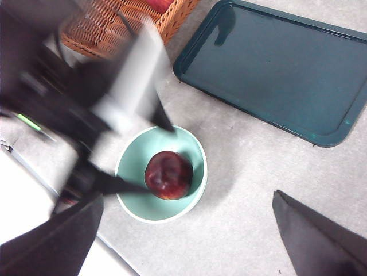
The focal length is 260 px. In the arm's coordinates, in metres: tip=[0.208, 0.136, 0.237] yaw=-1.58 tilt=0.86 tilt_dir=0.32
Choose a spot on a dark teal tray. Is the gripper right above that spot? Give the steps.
Dark teal tray: pixel (275, 69)
Going straight down, the gripper lands at: (250, 234)
Offset right in the image ≈ 0.056 m
Offset up in the image ≈ 0.217 m
Image right, in the arm's axes = (cos(yaw), sin(yaw)) = (cos(-1.58), sin(-1.58)) = (-0.009, -1.000)
Image up, in the arm's axes = (-sin(yaw), cos(yaw)) = (1.000, -0.009)
Move = offset right × image right + offset up × image up = 0.056 × (-0.009, -1.000) + 0.217 × (1.000, -0.009) = (0.216, -0.058) m
Target = tip + move = (0.208, 0.136) + (0.216, -0.058) = (0.424, 0.078) m
Length of the move = √(0.216² + (-0.058)²) = 0.224 m
Lined up (within 0.02 m)? 0.224 ≥ 0.02, so no
